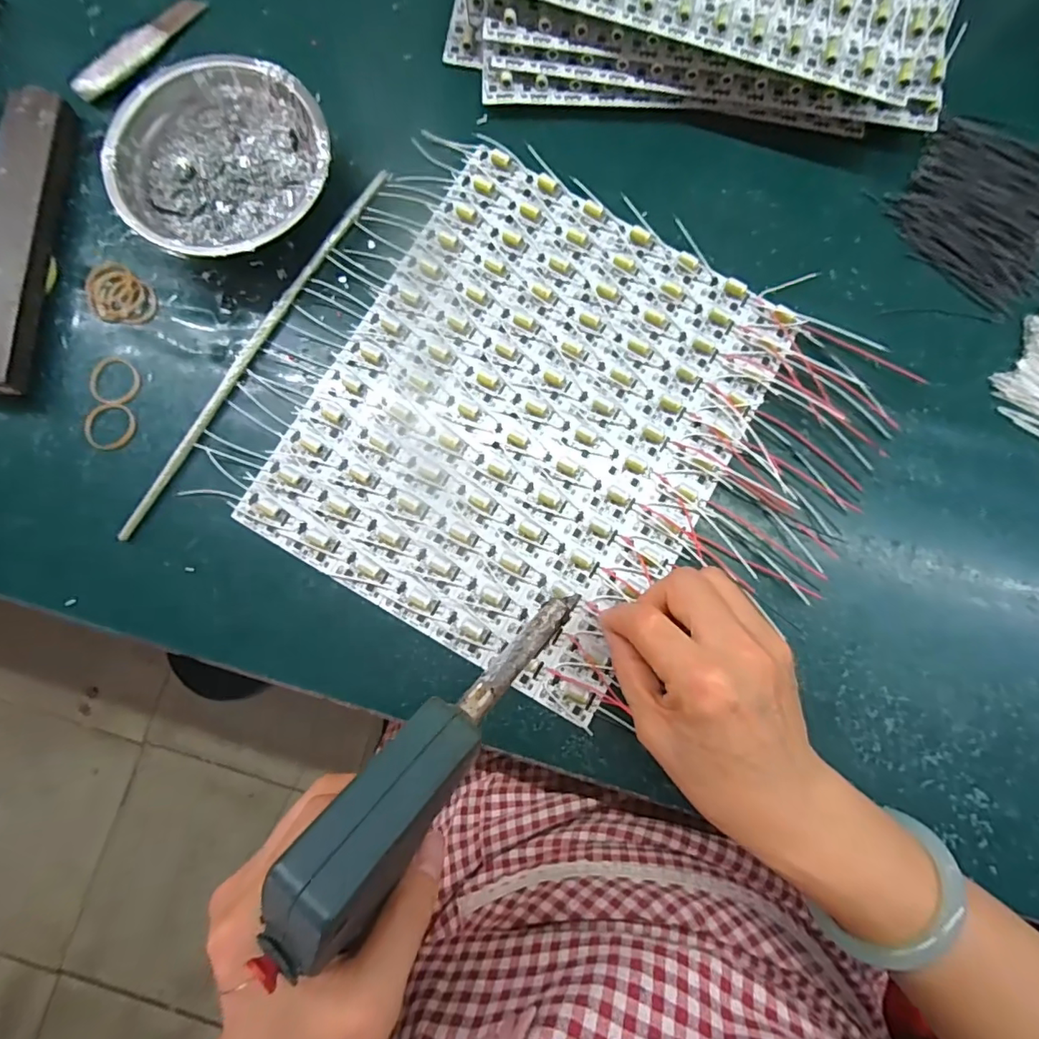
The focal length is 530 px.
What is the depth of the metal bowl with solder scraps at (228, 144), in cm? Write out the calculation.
Edge pixels: (99, 155), (330, 155)
True span ≈ 14.3 cm
Apparent span = 330 - 99 = 231 px
Distance = focal length * true span / apparent span = 530 * 14.3 / 231 = 32.8 cm
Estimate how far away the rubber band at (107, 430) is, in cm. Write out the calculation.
Edge pixels: (82, 428), (137, 428)
True span ≈ 3.3 cm
Apparent span = 137 - 82 = 55 px
Distance = focal length * true span / apparent span = 530 * 3.3 / 55 = 31.8 cm
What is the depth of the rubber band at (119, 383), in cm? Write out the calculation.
Edge pixels: (89, 381), (141, 381)
True span ≈ 3.3 cm
Apparent span = 141 - 89 = 52 px
Distance = focal length * true span / apparent span = 530 * 3.3 / 52 = 33.6 cm
